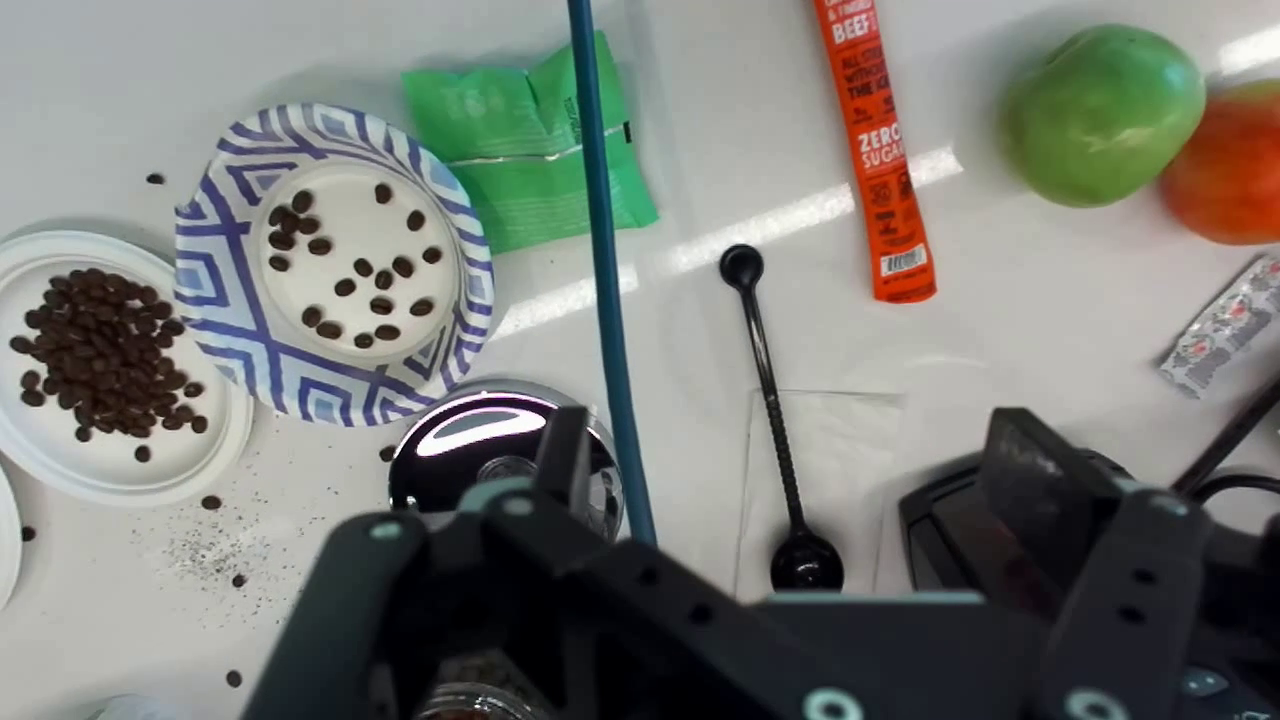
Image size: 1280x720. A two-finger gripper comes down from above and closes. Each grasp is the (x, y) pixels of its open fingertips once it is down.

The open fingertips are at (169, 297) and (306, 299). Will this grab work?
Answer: Yes

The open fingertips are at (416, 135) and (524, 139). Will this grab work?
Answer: No

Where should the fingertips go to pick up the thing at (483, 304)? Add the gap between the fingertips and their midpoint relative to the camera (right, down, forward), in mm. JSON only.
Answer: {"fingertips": [[403, 333], [452, 404]], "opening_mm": 44, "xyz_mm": [-112, 3, 377]}

